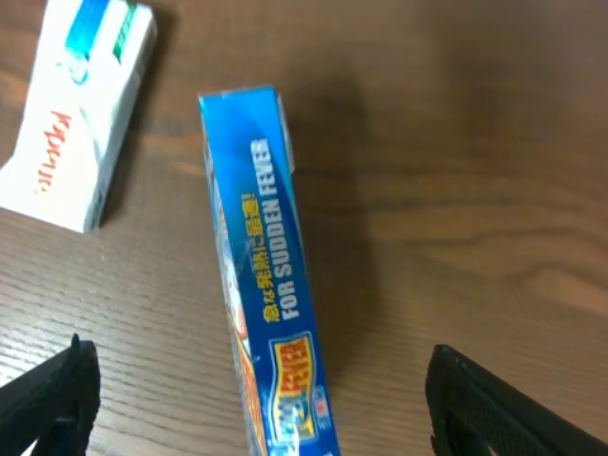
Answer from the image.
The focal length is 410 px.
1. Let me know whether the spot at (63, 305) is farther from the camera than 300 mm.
No
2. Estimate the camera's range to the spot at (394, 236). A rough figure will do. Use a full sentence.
The camera sees the spot at (394, 236) at a depth of 24 cm.
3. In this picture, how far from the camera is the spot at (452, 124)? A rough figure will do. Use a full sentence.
The z-distance from the camera to the spot at (452, 124) is 25 cm.
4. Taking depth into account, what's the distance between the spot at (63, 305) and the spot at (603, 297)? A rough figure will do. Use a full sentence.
Going straight from the spot at (63, 305) to the spot at (603, 297) covers 31 cm.
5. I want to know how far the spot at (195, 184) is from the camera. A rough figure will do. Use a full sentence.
The depth of the spot at (195, 184) is 23 cm.
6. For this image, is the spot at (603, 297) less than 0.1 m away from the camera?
No
